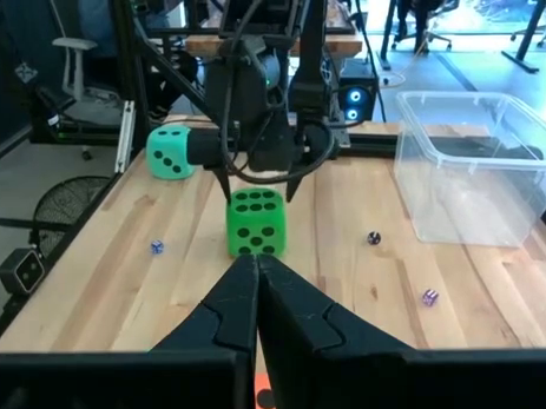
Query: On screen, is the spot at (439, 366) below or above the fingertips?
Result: Below.
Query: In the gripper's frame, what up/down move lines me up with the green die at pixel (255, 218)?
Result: Down 13.6 centimeters.
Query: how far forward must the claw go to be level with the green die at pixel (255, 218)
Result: About 37.3 centimeters.
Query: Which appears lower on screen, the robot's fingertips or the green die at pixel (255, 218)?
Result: The robot's fingertips.
